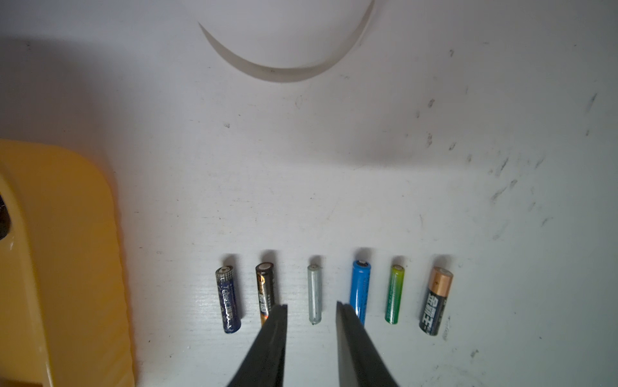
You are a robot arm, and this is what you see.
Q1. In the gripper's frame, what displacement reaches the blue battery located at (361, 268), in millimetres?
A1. Move 39 millimetres right, 33 millimetres down and 61 millimetres forward.

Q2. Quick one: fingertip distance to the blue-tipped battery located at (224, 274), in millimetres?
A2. I'd put it at 94 millimetres.

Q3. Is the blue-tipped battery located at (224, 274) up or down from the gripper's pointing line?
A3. Go down.

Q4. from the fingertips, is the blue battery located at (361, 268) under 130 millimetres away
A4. Yes

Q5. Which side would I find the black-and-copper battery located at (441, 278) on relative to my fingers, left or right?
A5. That's right.

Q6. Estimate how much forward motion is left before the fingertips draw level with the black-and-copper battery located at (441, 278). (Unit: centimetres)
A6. That'd be 5.9 centimetres.

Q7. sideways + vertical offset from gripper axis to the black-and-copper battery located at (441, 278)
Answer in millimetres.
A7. Go 100 millimetres right and 41 millimetres down.

